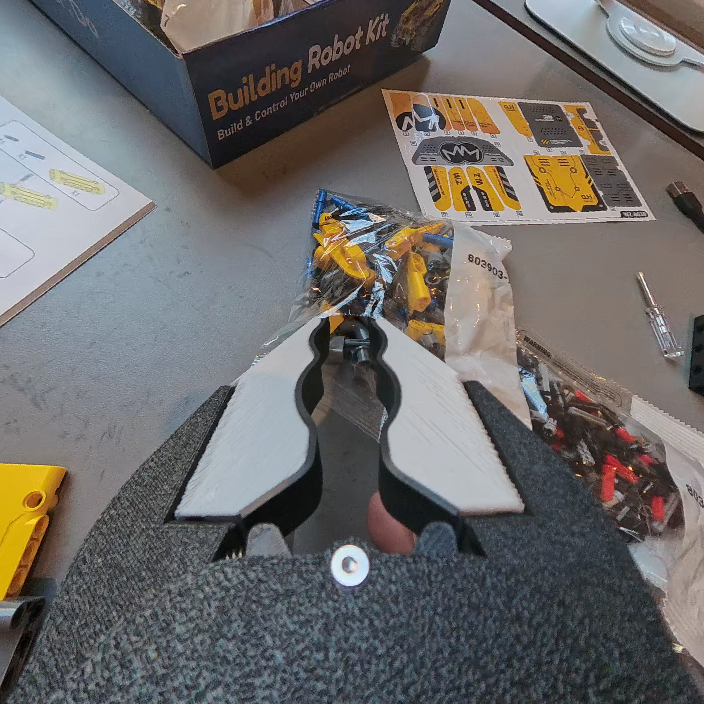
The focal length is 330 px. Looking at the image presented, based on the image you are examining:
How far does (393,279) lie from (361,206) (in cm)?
5.4

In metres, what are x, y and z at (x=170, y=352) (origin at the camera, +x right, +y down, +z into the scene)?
(-0.085, 0.000, 0.156)

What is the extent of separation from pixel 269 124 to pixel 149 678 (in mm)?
242

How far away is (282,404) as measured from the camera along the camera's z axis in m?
0.088

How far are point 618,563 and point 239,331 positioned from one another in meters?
0.156

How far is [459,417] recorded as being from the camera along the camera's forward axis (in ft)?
0.278

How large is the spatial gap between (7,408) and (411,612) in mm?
175

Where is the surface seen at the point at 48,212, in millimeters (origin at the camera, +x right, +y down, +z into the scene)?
(-153, -70, 168)

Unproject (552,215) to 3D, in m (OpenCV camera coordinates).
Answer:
(0.141, -0.096, 0.234)

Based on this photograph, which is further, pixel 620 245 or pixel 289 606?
pixel 620 245

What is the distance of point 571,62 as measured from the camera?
0.315 m

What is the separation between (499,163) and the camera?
24.4cm

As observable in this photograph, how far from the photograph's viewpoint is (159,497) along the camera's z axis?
0.065 metres

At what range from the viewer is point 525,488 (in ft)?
0.222

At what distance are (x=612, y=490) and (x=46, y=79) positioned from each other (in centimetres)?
38.2

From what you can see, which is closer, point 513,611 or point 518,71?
point 513,611

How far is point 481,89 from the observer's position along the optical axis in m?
0.273

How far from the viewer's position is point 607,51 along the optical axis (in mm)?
324

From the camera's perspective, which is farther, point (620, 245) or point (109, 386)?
point (620, 245)

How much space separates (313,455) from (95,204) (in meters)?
0.189

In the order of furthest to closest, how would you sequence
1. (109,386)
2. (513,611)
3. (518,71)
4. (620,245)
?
1. (518,71)
2. (620,245)
3. (109,386)
4. (513,611)

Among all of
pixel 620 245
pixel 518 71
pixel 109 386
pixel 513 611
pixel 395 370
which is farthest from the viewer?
pixel 518 71

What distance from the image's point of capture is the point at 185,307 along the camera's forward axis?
0.541 feet
